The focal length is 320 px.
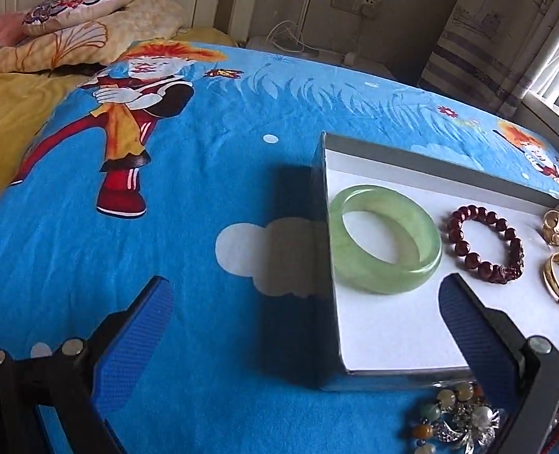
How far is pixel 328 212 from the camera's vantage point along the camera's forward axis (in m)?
0.167

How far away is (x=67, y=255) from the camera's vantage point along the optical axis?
5.89 inches

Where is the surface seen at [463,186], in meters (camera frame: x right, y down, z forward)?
(0.163, -0.033, 0.250)

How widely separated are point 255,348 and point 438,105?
454mm

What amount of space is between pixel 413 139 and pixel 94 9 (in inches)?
32.92

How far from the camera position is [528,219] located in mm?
259

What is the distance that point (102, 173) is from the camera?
19.6 centimetres

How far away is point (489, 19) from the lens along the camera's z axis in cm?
62.8

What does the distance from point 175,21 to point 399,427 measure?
3.558 ft

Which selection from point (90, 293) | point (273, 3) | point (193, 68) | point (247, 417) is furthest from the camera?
point (273, 3)

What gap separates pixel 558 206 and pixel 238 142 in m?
0.344

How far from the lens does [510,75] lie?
580 mm

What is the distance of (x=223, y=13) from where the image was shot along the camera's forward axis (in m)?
0.914

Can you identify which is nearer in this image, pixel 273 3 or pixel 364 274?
pixel 364 274

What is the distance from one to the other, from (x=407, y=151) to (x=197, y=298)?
18.9cm

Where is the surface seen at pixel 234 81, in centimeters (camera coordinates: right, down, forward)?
(-5.3, -15.9, 32.8)

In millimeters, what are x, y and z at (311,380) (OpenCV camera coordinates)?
(13, 72, 136)

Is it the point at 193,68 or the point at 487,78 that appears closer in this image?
the point at 193,68

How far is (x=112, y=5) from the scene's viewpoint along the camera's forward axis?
638 millimetres

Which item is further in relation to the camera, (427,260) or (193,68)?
(193,68)

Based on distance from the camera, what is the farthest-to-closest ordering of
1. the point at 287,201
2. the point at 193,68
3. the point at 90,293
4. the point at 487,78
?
the point at 487,78 → the point at 193,68 → the point at 287,201 → the point at 90,293

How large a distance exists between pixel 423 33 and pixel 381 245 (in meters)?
1.158

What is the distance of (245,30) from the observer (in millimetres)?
949
